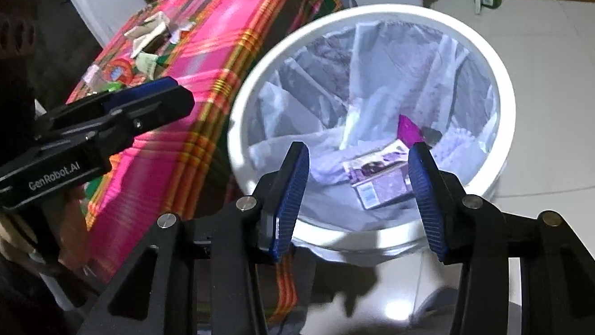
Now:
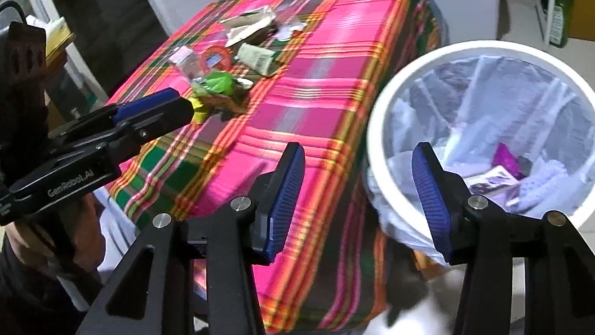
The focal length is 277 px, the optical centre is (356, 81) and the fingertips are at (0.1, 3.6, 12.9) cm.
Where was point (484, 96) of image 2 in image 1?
[373, 67]
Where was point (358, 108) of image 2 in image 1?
[217, 98]
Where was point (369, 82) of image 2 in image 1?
[231, 70]
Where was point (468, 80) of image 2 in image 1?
[349, 52]
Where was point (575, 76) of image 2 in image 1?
[467, 31]
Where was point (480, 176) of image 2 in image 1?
[375, 154]
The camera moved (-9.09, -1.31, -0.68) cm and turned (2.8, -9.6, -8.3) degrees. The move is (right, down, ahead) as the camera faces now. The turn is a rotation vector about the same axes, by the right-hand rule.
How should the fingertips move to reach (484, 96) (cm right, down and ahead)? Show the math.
Match in image 1: (373, 67)
Lens distortion: too large to triangulate
Estimated depth: about 33.3 cm
Right of the camera: about 16.6 cm
Down from the camera: about 2.1 cm
Offset = (right, down, depth) - fingertips = (16.6, 2.1, 33.3) - (0.1, 3.6, 12.9) = (16.5, -1.5, 20.4) cm
Between the fingers? no
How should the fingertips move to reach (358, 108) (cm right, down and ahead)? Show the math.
Match in image 1: (217, 98)
Lens distortion: too large to triangulate
Estimated depth: about 25.3 cm
Right of the camera = (x - centre x) * depth / focal length = (358 - 356) * 25.3 / 277 = 0.2 cm
Down from the camera = (y - centre y) * depth / focal length = (108 - 81) * 25.3 / 277 = 2.5 cm
Offset = (right, down, depth) - fingertips = (0.2, 2.5, 25.3) - (0.1, 3.6, 12.9) = (0.1, -1.1, 12.4) cm
Between the fingers? no
